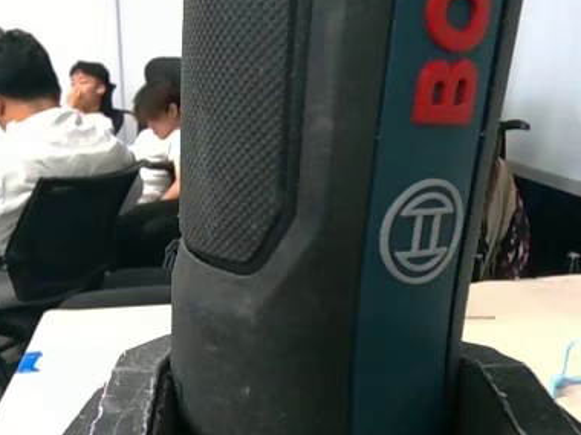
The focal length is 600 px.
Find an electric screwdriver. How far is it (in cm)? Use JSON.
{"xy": [332, 193], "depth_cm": 6.0}
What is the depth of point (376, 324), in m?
0.06
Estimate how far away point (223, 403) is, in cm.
7.0
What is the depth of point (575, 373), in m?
0.52
